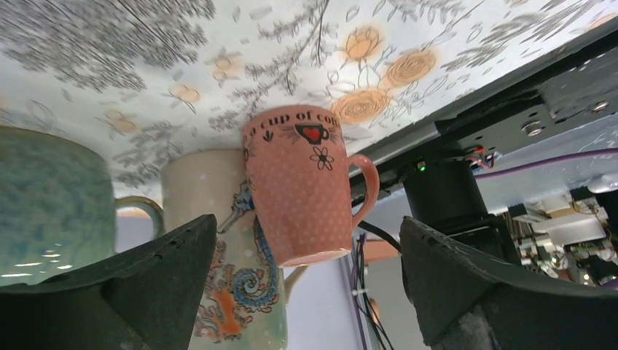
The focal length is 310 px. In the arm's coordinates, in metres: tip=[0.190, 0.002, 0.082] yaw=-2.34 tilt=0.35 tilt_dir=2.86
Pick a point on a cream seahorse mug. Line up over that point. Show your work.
Cream seahorse mug: pixel (241, 324)
Spot straight below the gripper: (285, 92)
Offset right in the image ≈ -0.047 m
Offset up in the image ≈ -0.066 m
Image right, in the arm's axes = (cos(yaw), sin(yaw)) = (cos(-2.34), sin(-2.34)) = (-0.696, -0.718)
Image up, in the arm's axes = (-sin(yaw), cos(yaw)) = (0.718, -0.696)
Move = offset right * image right + offset up * image up = -0.047 * (-0.696, -0.718) + (-0.066) * (0.718, -0.696) = (-0.015, 0.080) m
New position = tip + move = (0.190, 0.002) + (-0.015, 0.080) = (0.175, 0.082) m
Length of the move = sqrt((-0.015)^2 + 0.080^2) = 0.081 m
Already lined up (within 0.02 m)? 0.081 >= 0.02, so no
